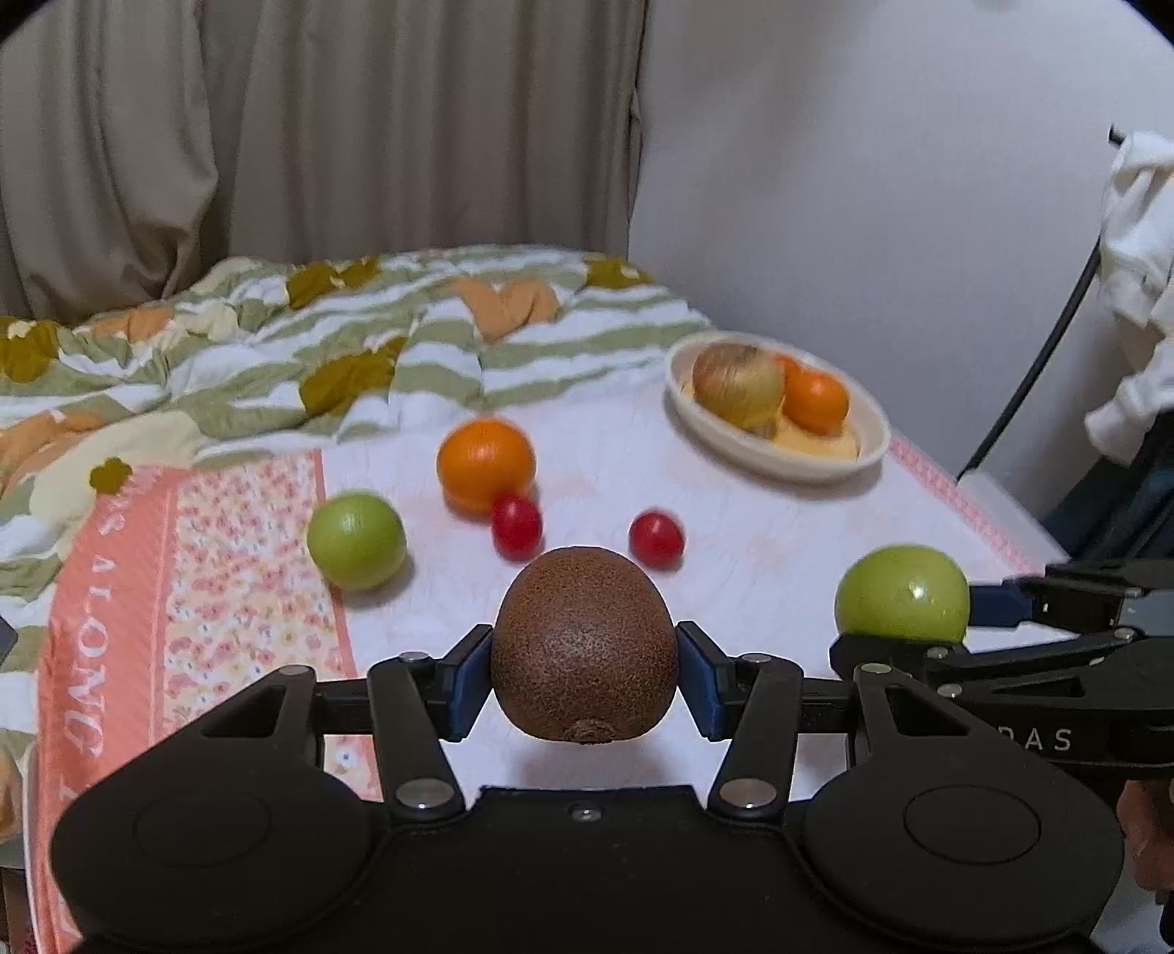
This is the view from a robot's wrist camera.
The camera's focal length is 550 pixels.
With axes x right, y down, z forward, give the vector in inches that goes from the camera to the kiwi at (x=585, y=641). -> [0.0, 1.2, 5.0]
